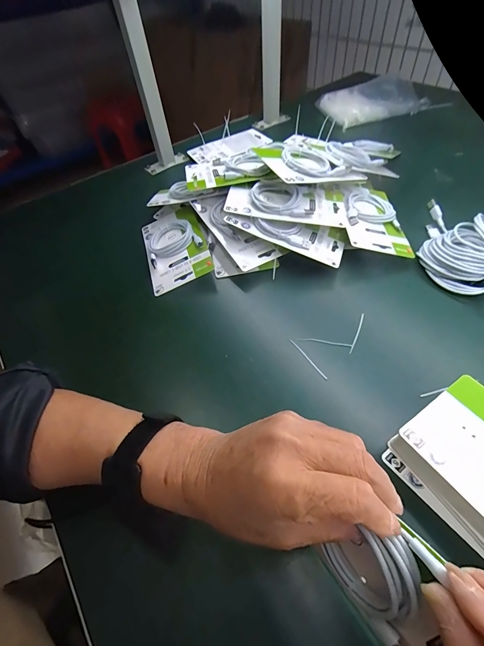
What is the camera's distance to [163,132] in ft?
2.003

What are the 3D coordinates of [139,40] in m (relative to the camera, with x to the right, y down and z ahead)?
(-0.160, -0.438, 0.480)

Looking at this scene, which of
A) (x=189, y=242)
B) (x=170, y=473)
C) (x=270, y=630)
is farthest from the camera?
(x=189, y=242)

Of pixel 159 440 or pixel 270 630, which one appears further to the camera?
pixel 270 630

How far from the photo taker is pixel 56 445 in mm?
248

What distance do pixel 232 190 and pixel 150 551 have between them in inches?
18.08

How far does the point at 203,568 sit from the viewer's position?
30.3 centimetres

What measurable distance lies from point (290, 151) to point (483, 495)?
18.18 inches

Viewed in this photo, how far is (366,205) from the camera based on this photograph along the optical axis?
497mm

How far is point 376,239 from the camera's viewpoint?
0.448m

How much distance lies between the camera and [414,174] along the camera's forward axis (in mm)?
822

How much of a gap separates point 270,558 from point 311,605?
0.162 ft

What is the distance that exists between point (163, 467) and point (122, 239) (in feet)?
2.487

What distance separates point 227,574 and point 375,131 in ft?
2.893

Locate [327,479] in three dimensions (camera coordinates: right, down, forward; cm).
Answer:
(4.6, 8.4, 16.6)

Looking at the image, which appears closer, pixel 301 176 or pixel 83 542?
pixel 83 542

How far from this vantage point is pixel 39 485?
26.3 centimetres

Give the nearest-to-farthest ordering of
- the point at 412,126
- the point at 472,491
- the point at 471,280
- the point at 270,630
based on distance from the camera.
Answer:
the point at 472,491
the point at 270,630
the point at 471,280
the point at 412,126

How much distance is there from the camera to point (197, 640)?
276mm

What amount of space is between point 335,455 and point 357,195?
17.40 inches

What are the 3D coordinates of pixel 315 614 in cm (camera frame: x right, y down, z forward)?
(6.6, 26.1, 27.7)

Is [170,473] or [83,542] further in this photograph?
[83,542]

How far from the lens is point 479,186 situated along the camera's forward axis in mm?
822
